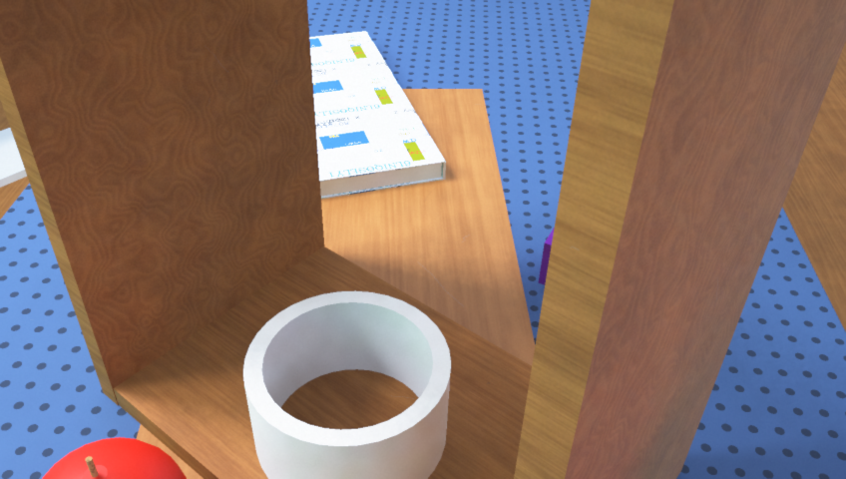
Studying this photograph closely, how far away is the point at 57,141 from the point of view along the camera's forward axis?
31.6 cm

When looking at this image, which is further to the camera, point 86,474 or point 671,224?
point 86,474

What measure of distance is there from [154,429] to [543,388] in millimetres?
271

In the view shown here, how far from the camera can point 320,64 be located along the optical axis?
0.679 meters

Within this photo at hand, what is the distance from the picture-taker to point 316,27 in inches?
30.63

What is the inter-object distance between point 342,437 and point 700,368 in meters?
0.142

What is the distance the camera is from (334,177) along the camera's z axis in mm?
545

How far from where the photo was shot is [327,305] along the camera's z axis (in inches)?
14.96

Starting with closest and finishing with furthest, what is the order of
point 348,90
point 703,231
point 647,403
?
point 703,231, point 647,403, point 348,90

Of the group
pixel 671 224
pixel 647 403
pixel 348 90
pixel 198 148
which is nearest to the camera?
pixel 671 224

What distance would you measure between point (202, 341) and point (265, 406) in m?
0.109

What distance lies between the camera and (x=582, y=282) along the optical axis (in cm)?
15.3

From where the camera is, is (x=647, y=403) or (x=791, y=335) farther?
(x=791, y=335)

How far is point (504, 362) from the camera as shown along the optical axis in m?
0.418

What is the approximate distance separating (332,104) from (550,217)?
0.202 m

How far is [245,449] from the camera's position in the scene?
0.371m

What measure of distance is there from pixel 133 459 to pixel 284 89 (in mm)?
194

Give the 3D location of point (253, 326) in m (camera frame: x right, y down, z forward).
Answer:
(-0.093, 0.048, 0.434)

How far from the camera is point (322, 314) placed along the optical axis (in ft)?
1.254

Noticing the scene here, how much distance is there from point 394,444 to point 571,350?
0.580ft

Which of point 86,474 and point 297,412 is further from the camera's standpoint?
point 297,412

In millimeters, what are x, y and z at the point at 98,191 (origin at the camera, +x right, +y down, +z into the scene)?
(-141, -21, 341)

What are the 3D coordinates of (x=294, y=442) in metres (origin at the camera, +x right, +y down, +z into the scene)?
(-0.052, 0.083, 0.321)
